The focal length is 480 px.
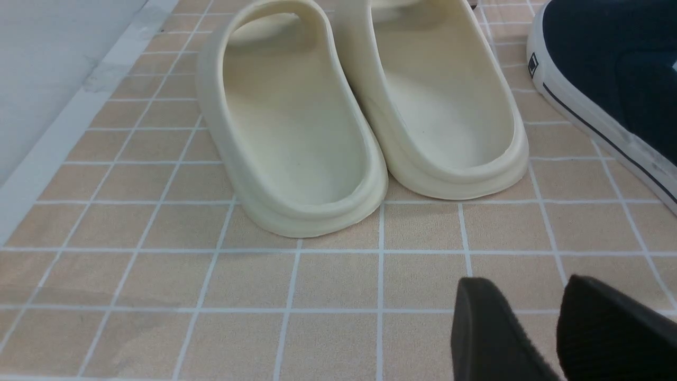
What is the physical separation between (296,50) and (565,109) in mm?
213

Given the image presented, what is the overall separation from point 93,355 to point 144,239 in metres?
0.076

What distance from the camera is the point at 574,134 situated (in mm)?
338

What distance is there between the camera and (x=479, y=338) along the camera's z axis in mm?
90

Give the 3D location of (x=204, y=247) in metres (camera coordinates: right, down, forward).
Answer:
(-0.082, 0.031, 0.289)

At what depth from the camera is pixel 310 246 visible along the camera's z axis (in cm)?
28.3

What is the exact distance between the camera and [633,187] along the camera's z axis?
0.298 meters

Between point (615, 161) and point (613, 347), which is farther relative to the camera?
point (615, 161)

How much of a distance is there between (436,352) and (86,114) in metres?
0.341

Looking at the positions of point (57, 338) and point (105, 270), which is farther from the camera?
point (105, 270)

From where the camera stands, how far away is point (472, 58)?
34.7 cm

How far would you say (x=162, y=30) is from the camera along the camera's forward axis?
49.8cm

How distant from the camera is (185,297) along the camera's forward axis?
26.5 centimetres

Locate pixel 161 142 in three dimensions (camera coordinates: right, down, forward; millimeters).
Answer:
(-137, -41, 366)

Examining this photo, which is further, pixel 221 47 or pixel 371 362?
pixel 221 47

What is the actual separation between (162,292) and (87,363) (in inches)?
1.93

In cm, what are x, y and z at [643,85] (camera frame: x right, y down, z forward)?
(18.2, -6.7, 29.0)

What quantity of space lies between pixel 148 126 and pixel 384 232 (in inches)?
8.51

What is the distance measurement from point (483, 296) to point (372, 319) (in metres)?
0.149

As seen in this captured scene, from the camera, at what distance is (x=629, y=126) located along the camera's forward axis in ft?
0.977

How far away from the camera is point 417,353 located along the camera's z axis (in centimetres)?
23.1

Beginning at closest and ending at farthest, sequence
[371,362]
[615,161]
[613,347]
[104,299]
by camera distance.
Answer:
[613,347] < [371,362] < [104,299] < [615,161]

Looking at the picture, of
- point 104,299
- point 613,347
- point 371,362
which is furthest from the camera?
point 104,299
